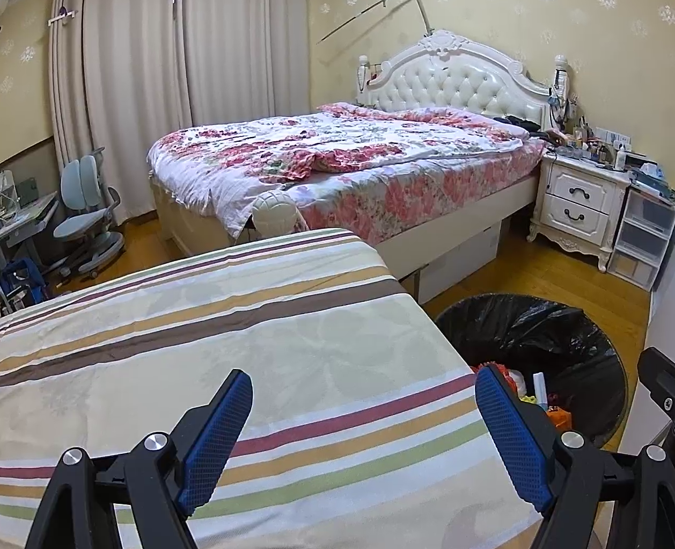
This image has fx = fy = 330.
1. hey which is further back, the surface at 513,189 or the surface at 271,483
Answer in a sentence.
Given the surface at 513,189 and the surface at 271,483, the farther one from the lens is the surface at 513,189.
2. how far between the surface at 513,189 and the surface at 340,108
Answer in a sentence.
The Euclidean distance from the surface at 513,189 to the surface at 340,108 measures 5.1 feet.
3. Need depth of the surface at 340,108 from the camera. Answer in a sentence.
Measured from the camera, the surface at 340,108 is 7.8 feet away.
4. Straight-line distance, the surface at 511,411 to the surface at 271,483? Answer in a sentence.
The distance from the surface at 511,411 to the surface at 271,483 is 0.5 feet.
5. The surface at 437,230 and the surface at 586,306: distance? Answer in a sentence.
The surface at 437,230 and the surface at 586,306 sit about 2.8 feet from each other.
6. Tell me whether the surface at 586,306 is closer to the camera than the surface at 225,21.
yes
